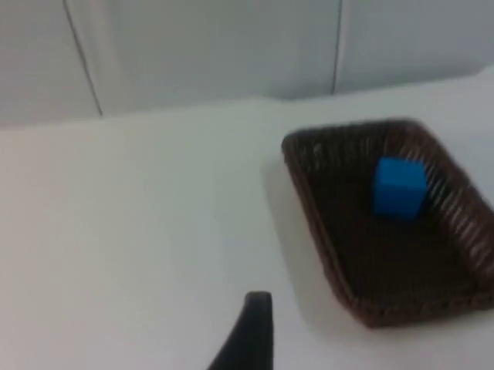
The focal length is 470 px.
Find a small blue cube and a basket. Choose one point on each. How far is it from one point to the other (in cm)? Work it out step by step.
Small blue cube: at (400, 181), depth ≈ 53.0 cm
Basket: at (397, 273), depth ≈ 50.3 cm
Gap in the image plane ≈ 9.9 cm
Depth gap = 53.0 − 50.3 = 2.7 cm
Distance = √(gap in the image plane² + depth gap²) = √(9.9² + 2.7²) = 10.3 cm
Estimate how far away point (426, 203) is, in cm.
58.0
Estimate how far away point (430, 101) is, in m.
0.784
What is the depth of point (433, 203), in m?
0.571
